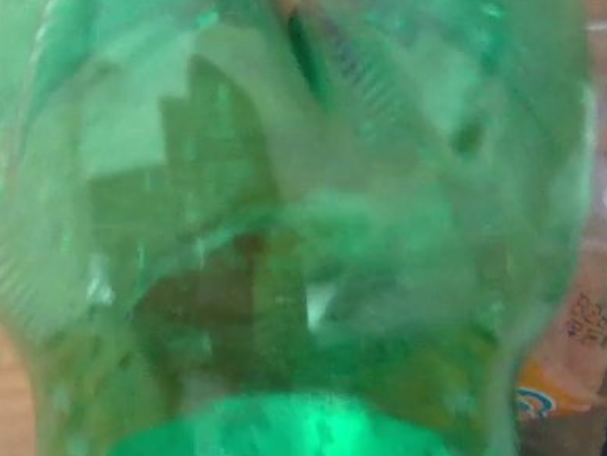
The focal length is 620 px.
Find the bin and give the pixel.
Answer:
[590,373]

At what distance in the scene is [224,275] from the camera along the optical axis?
0.068m

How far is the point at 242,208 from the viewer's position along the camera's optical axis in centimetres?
6.9

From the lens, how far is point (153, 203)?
0.227ft

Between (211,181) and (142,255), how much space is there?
0.037ft

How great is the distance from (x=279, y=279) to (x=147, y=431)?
0.85 inches

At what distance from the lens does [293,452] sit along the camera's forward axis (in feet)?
0.201

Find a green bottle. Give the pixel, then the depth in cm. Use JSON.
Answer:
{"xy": [275, 293], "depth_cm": 6.7}

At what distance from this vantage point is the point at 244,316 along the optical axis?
6.7cm

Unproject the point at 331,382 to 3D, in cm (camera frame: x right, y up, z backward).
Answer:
(0.3, -1.7, -6.5)

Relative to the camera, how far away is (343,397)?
65 mm

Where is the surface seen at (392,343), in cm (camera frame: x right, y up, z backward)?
(1.0, -1.3, -6.9)

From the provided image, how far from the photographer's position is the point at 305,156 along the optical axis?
0.072m

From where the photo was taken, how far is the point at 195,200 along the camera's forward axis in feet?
0.225

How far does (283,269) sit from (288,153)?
0.014m
